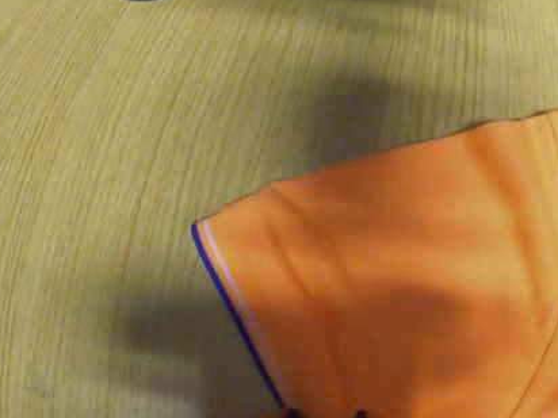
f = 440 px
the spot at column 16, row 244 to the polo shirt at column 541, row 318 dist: 0.20 m
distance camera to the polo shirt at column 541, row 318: 0.13 m
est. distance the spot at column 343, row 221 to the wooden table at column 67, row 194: 0.11 m
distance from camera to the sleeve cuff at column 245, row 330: 0.14 m
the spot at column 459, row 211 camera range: 0.14 m
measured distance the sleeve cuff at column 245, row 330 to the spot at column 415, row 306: 0.06 m
